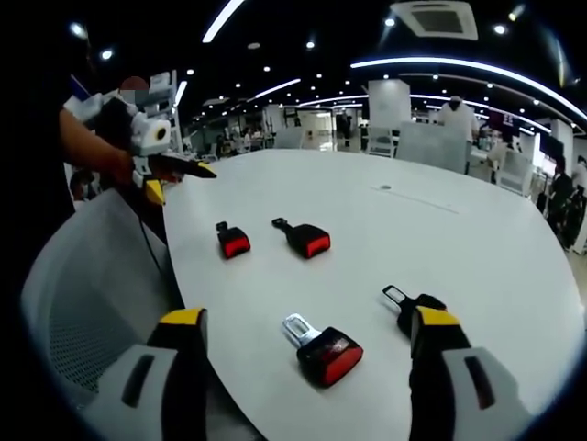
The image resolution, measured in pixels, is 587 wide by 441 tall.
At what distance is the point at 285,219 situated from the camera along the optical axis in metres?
0.437

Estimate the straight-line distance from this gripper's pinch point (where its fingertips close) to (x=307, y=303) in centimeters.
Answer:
11.0

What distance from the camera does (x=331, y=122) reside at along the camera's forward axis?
5.671m

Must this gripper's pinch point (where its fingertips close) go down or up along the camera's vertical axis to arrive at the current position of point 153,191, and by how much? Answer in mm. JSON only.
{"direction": "up", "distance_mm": 112}

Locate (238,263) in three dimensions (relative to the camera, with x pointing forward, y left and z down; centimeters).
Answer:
(31.0, 10.3, 6.3)

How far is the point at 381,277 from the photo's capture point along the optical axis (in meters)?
0.253

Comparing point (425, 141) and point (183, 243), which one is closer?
point (183, 243)

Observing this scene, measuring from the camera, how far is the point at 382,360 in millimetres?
148

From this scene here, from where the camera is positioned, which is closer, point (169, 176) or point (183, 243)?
point (169, 176)

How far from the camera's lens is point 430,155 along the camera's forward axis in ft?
2.875

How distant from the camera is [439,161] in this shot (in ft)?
2.752

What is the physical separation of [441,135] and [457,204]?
65.9 cm

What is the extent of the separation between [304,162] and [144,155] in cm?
87.8

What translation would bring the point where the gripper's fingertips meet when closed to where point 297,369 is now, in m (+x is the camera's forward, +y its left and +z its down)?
(0.027, 0.007, 0.079)

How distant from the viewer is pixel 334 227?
388 millimetres

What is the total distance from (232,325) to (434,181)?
82.4 cm

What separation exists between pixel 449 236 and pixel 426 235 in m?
0.060

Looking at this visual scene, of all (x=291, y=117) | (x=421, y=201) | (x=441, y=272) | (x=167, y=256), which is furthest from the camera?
(x=291, y=117)

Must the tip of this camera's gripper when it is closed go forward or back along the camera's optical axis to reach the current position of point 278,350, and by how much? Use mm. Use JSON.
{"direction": "forward", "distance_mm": 47}

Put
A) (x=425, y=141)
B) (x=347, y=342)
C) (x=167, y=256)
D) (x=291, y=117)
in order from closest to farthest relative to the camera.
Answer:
(x=347, y=342), (x=167, y=256), (x=425, y=141), (x=291, y=117)

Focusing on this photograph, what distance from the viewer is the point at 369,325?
0.621ft

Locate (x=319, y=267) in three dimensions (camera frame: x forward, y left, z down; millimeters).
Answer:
(288, -29, 64)

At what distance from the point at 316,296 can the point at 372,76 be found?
5798 mm

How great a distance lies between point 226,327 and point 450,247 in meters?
0.393

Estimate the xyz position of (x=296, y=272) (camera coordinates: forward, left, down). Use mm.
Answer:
(283, 5, 69)

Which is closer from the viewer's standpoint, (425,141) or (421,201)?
(421,201)

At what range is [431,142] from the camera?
858 millimetres
